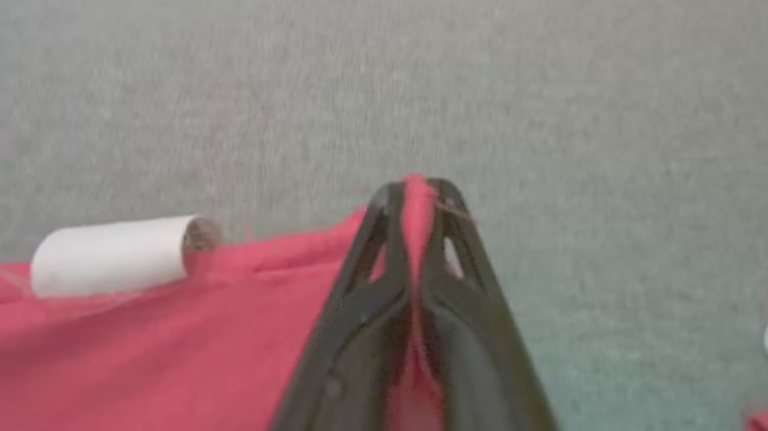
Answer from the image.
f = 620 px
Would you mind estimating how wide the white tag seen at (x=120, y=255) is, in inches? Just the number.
0.7
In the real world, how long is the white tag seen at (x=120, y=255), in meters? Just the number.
0.043
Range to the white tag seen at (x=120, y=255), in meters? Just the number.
0.145
